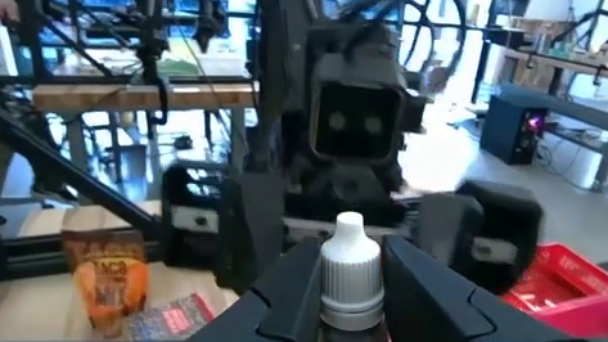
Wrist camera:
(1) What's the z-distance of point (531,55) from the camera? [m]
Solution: approx. 3.44 meters
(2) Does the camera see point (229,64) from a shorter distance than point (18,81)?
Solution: no
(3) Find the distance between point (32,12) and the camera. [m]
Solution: approx. 1.39 meters
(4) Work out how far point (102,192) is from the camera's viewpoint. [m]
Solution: approx. 0.53 meters
